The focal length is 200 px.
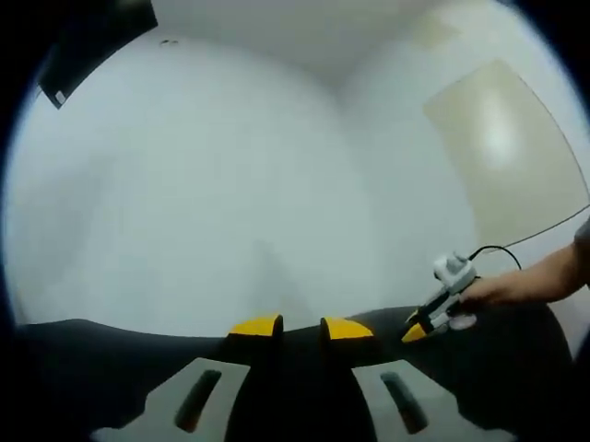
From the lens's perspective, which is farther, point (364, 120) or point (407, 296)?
point (364, 120)

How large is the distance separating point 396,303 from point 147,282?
942mm

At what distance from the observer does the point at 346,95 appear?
3.656ft

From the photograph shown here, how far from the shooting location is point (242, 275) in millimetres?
570

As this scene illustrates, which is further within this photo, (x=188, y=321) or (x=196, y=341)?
(x=188, y=321)

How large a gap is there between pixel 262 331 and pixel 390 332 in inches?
16.85

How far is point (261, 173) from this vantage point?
2.295 ft

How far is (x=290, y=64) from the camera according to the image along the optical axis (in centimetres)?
102.2

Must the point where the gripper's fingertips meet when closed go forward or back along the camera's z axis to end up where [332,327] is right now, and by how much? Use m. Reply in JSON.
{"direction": "back", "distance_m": 0.031}

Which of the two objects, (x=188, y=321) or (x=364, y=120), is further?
(x=364, y=120)

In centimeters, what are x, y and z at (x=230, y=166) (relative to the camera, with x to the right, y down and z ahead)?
(-25.6, -21.5, 63.9)

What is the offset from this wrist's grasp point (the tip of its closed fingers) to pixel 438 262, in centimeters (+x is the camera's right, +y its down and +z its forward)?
(25.1, 1.6, 16.6)

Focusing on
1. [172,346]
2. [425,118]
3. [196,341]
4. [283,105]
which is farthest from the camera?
[283,105]

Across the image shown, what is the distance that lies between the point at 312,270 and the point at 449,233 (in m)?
0.550

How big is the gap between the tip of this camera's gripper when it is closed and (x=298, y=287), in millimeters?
554

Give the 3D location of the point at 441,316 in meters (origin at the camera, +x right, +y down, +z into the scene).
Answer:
(0.246, 0.159, 0.255)

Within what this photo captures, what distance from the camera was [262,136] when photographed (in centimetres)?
74.4

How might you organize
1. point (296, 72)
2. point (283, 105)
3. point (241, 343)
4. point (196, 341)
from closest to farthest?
point (241, 343), point (196, 341), point (283, 105), point (296, 72)

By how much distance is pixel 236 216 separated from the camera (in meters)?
0.610

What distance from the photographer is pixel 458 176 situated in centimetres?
55.5

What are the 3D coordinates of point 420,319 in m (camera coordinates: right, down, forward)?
(0.231, 0.180, 0.299)

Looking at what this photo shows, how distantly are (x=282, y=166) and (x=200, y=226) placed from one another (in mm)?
398

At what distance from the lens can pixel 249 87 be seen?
0.782 metres

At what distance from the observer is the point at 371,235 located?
35.66 inches

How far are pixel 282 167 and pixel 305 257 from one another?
0.364m

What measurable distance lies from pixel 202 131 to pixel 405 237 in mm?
932

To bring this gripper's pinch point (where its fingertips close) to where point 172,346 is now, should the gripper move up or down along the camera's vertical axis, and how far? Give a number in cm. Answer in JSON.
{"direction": "down", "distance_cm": 21.5}
